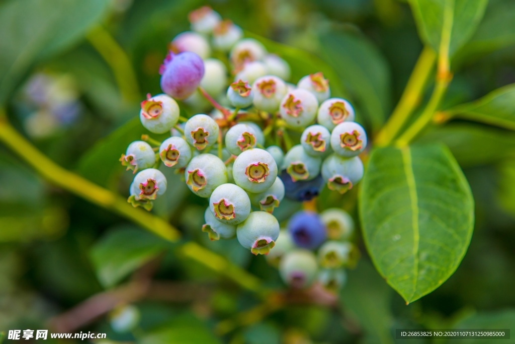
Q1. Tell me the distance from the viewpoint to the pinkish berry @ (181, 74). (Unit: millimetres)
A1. 187

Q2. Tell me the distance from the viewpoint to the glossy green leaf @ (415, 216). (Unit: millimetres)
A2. 192

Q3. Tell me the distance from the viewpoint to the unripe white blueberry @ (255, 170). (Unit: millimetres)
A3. 165

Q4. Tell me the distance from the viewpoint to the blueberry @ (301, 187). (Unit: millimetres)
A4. 186

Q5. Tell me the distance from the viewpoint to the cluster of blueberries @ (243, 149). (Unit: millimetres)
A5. 171

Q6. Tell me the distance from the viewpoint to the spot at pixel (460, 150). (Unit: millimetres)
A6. 248

